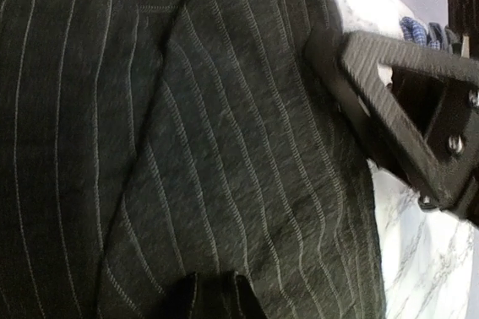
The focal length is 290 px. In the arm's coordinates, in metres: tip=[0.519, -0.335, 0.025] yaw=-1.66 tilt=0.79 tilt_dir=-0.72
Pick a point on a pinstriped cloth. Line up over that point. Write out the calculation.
Pinstriped cloth: pixel (142, 134)
Going straight down, the gripper lands at: (216, 287)
Offset right in the image: about -0.029 m
Offset up in the image: about 0.053 m
Image right, in the arm's axes = (cos(yaw), sin(yaw)) = (cos(-1.66), sin(-1.66)) = (-0.089, -0.996)
Image up, in the arm's axes = (-sin(yaw), cos(yaw)) = (0.996, -0.089)
Move = offset right * image right + offset up * image up = -0.029 * (-0.089, -0.996) + 0.053 * (0.996, -0.089) = (0.055, 0.024) m
Goal = tip + move = (0.519, -0.335) + (0.055, 0.024) = (0.574, -0.311) m
Length of the move = sqrt(0.055^2 + 0.024^2) = 0.060 m
Lined up before moving (within 0.02 m)? 0.060 >= 0.02, so no
